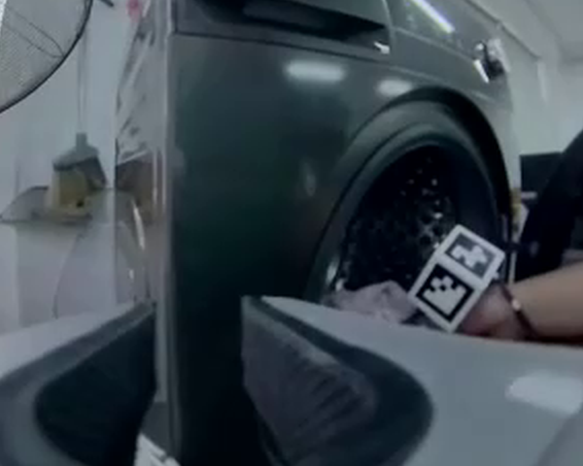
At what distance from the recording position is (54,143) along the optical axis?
2.179 ft

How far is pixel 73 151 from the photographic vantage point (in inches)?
24.10

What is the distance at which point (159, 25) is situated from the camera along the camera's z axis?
171mm

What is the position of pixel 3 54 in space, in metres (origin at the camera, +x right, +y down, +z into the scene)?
(-0.785, -0.466, 0.514)

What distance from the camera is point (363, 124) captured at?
25.6 cm

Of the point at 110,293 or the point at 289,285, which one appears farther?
the point at 110,293

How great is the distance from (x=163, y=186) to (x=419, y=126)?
26.2cm

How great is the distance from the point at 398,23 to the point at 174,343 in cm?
33.7

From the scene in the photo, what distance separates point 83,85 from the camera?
2.222ft

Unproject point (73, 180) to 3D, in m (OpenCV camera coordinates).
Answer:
(-0.487, -0.099, 0.581)

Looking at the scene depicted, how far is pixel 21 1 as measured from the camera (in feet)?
1.632

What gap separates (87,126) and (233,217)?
783 mm

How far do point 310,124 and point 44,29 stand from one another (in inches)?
36.31

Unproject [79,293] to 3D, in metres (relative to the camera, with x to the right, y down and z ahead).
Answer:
(-0.466, 0.167, 0.617)

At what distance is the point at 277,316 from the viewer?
0.325 feet

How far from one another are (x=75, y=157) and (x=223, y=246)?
2.087 feet

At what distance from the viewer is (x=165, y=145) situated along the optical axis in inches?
6.83

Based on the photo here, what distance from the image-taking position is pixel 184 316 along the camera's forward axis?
0.197 m

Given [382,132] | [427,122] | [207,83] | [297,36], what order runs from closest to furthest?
1. [207,83]
2. [297,36]
3. [382,132]
4. [427,122]

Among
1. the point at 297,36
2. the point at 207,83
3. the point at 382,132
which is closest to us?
the point at 207,83

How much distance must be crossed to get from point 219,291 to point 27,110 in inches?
33.30

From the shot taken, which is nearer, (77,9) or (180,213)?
(180,213)

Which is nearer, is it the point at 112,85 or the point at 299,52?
the point at 299,52
